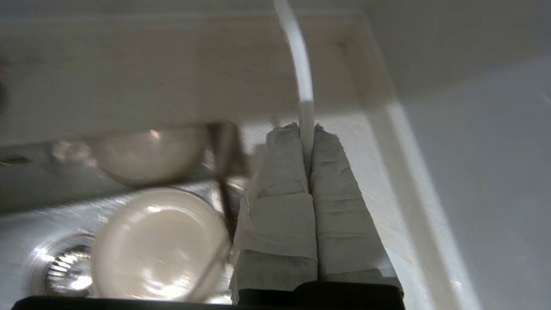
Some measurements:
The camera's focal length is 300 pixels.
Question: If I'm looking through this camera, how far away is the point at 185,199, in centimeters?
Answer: around 50 cm

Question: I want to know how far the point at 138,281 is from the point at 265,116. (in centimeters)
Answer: around 32 cm

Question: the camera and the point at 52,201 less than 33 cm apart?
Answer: no

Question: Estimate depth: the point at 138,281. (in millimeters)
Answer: around 451 mm

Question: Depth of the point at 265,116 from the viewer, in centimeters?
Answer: around 36 cm

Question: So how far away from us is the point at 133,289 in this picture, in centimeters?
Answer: around 45 cm

